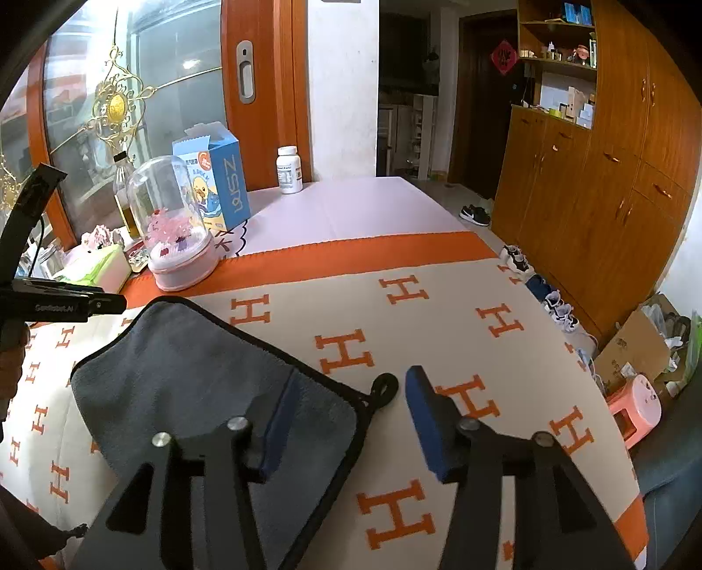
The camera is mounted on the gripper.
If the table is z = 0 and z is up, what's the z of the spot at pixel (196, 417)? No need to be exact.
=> 15 millimetres.
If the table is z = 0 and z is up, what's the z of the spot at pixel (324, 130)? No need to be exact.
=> 125 millimetres.
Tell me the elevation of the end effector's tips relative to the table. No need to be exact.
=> 86 millimetres.
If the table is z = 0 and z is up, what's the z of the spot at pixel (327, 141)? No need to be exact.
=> 97 millimetres.
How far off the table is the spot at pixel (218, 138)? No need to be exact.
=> 164 millimetres.
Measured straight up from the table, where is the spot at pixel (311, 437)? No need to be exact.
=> 16 millimetres.
